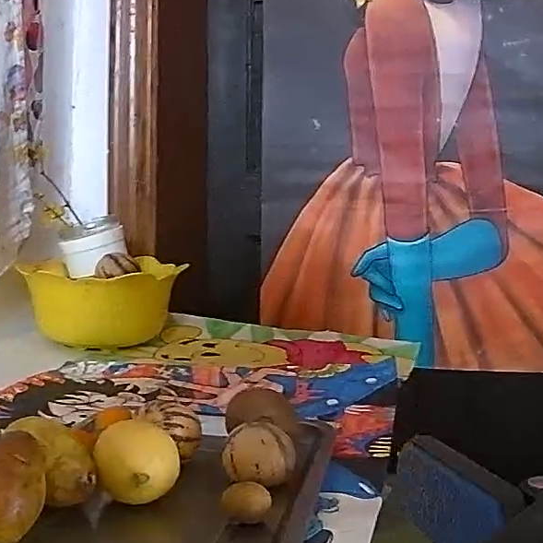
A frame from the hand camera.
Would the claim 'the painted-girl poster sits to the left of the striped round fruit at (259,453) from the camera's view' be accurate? no
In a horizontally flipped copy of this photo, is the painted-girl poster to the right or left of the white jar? left
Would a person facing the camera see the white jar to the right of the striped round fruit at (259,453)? yes
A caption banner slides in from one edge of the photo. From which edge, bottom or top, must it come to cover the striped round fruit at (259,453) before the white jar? bottom
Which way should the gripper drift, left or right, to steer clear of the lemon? right
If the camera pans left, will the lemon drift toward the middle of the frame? yes
